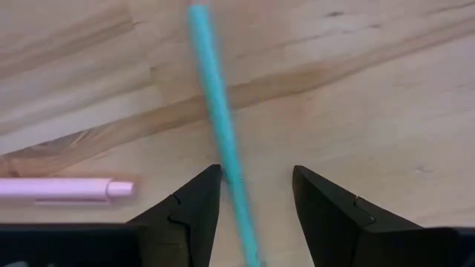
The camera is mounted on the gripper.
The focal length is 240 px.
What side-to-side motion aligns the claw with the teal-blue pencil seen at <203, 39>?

left 2.3 centimeters

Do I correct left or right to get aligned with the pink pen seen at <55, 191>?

left

